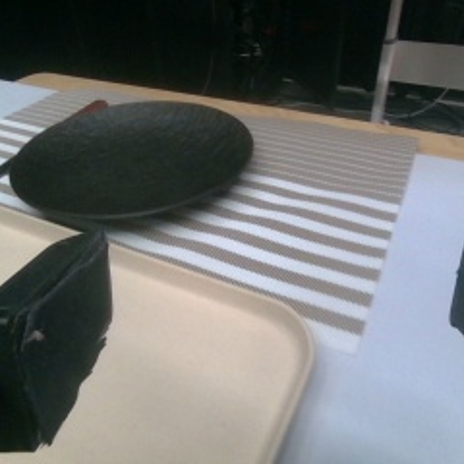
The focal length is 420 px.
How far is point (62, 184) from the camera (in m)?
0.35
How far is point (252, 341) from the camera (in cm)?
23.1
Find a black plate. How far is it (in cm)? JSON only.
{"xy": [126, 161], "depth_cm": 38.3}
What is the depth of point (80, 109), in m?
0.50
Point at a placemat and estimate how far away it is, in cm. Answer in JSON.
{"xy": [289, 236], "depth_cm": 30.4}
